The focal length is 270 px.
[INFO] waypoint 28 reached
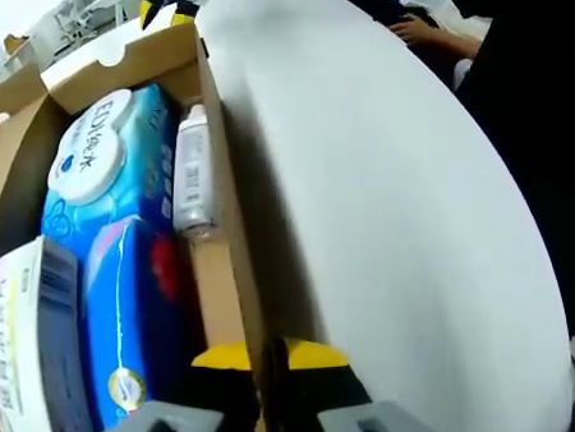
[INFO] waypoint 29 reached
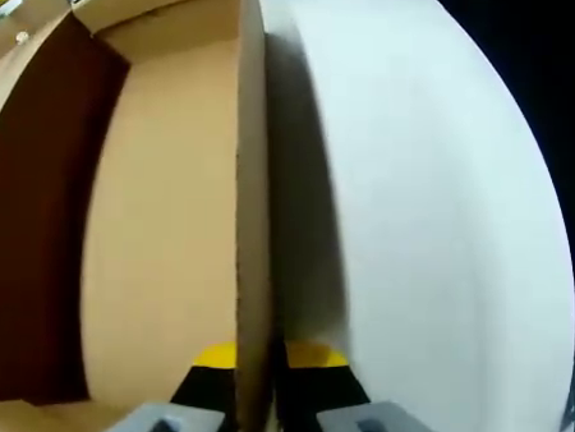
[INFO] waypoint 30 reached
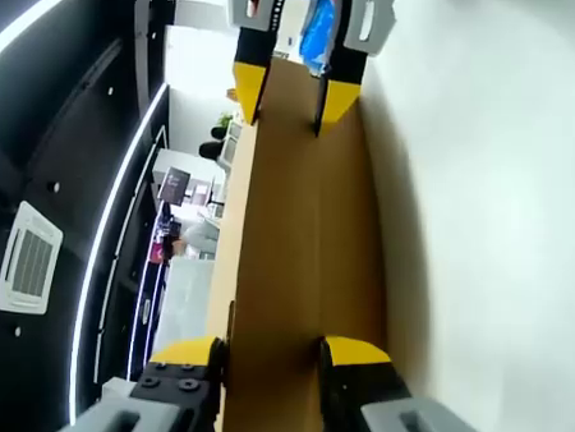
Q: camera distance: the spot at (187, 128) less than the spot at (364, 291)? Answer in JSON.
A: {"estimate": false}
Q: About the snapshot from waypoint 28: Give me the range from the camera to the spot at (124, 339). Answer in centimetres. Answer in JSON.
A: {"estimate_cm": 9}
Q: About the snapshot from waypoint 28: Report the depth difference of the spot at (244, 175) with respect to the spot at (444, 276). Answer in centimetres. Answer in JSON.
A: {"estimate_cm": 4}
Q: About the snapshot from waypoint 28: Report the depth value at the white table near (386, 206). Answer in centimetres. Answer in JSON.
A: {"estimate_cm": 18}
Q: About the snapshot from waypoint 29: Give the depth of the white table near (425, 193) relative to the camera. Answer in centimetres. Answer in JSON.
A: {"estimate_cm": 14}
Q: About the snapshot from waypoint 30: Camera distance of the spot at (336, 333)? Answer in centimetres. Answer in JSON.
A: {"estimate_cm": 13}
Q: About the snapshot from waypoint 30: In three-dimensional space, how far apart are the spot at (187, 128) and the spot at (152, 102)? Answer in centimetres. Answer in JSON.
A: {"estimate_cm": 115}
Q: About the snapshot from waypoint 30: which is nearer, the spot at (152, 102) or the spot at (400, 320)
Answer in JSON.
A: {"estimate": "spot at (400, 320)"}
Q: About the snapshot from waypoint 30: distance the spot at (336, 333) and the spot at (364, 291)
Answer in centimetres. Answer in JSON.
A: {"estimate_cm": 3}
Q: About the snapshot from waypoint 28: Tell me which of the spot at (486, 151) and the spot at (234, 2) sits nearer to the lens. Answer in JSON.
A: {"estimate": "spot at (486, 151)"}
